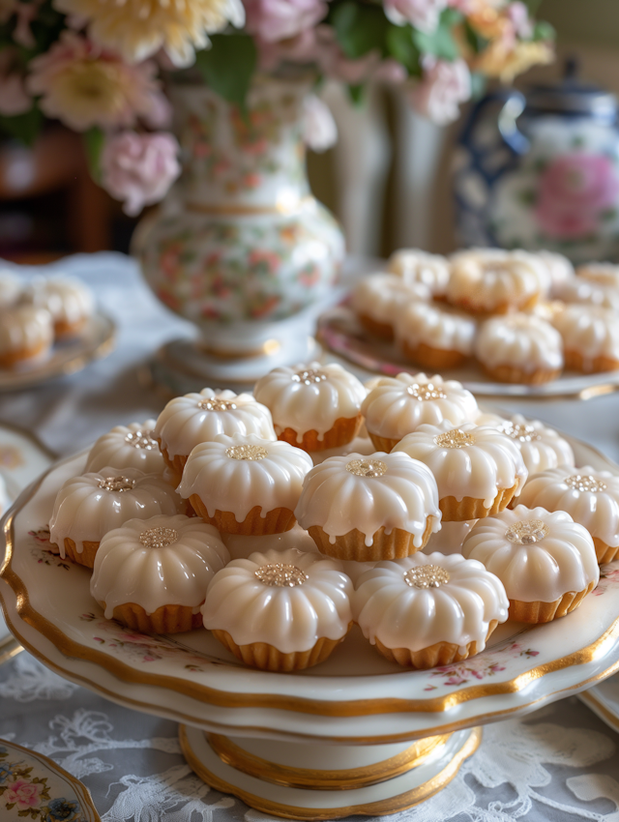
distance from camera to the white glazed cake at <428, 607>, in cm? That's 53.4 centimetres.
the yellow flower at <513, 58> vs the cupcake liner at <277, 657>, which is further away The yellow flower, by depth.
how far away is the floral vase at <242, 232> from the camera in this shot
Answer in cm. The depth is 88.6 centimetres.
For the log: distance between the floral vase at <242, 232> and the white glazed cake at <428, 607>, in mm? Roughly 418 millimetres.
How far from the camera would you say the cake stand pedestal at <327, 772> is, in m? Maybe 0.577 metres.
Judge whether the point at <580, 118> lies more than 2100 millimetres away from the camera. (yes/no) No
